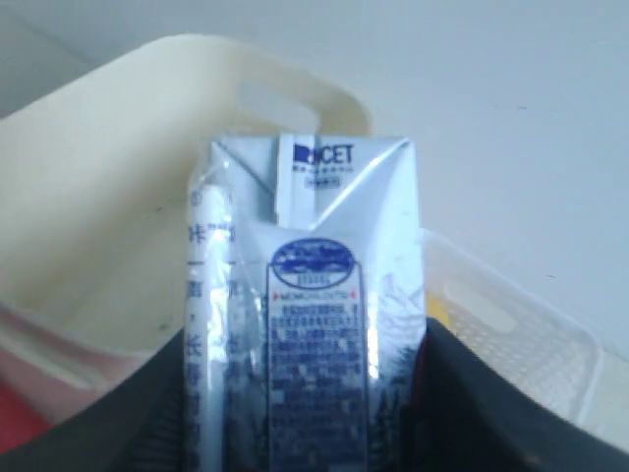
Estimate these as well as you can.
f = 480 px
depth of the carton at <305, 325>
1. 1.2 inches
2. 2.4 inches
3. 3.4 inches
4. 1.7 inches
Answer: 3
What distance is there between the carton at <305, 325> and the point at <476, 112>?
1. 12.5 inches
2. 27.2 inches
Answer: 1
Report the depth value at the point at <103, 413>.
1. 5.7 inches
2. 2.9 inches
Answer: 2
Please tell me the depth of the point at <621, 117> as seen from the camera.
1. 4.0 inches
2. 12.4 inches
3. 7.1 inches
4. 2.3 inches
Answer: 2
Which lies at a shorter distance from the camera: the point at <529, 102> or the point at <323, 60>?
1. the point at <529, 102>
2. the point at <323, 60>
Answer: 1
Which is nearer in depth, the point at <17, 324> or the point at <476, 112>?
1. the point at <476, 112>
2. the point at <17, 324>
Answer: 2
How far back from the lens is the point at <315, 83>?
1. 14.4 inches
2. 25.6 inches
Answer: 1
